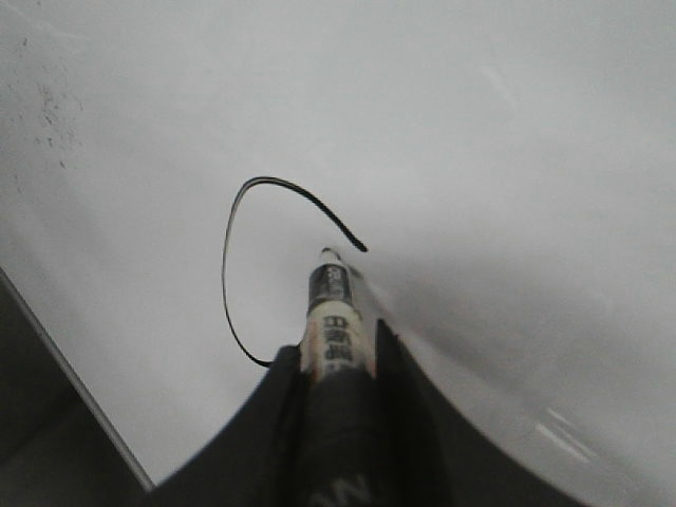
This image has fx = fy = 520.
**Question:** Point (542, 41) and point (404, 363): which is further from the camera?
**Answer:** Point (542, 41).

**Question:** From this vantage point, how far off is point (385, 173)?
**Answer:** ~6.6 in.

**Question:** Point (303, 38) and point (323, 373): which of them is farther from the lens?
**Answer:** Point (303, 38).

**Question:** between point (405, 480) and point (391, 323) which is further from camera
**Answer:** Point (391, 323).

**Question:** How far are point (323, 373) and point (391, 323) from each other?
**Answer:** ~3.6 in.

